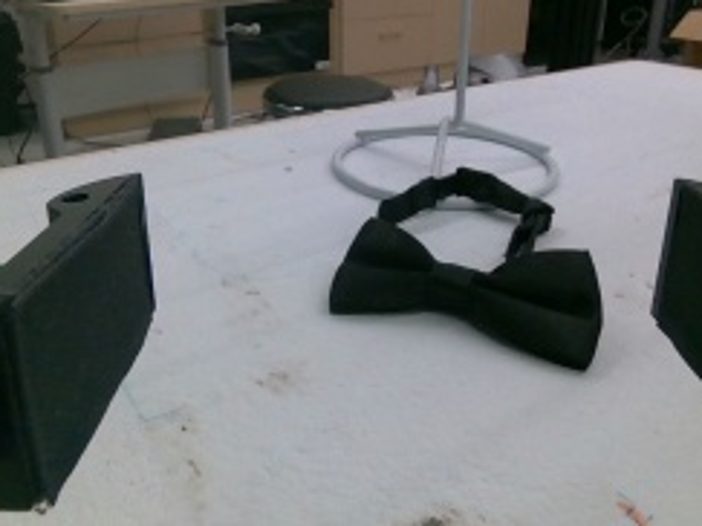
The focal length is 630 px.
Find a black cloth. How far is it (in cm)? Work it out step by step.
Position in the image: (530, 302)
Endpoints: (359, 232), (596, 286)
Size in the image = sqrt((596 - 359)^2 + (286 - 232)^2) = 243 px
True size ≈ 9.3 cm
Distance = focal length * true size / size in the image = 630 * 9.3 / 243 = 24.1 cm
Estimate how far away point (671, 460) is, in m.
0.172
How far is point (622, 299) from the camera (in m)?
0.250
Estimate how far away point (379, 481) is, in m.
0.167
